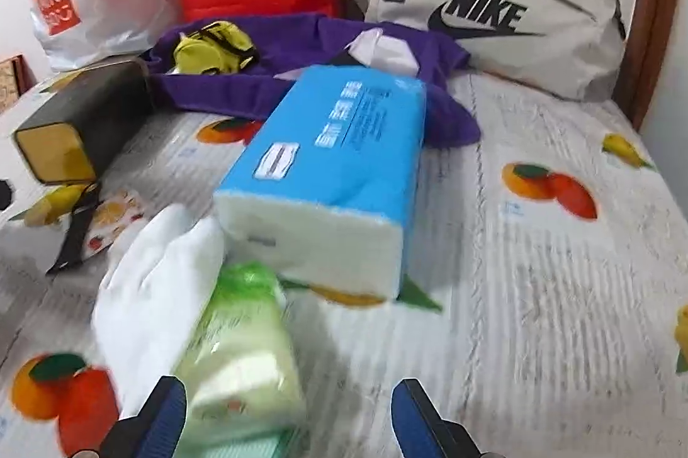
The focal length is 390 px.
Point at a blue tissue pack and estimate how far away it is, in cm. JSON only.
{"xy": [316, 201], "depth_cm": 16.0}
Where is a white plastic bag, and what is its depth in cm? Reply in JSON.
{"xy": [96, 5], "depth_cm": 39.1}
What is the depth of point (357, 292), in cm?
19.5
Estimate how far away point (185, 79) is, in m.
0.31
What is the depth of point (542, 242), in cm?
20.9
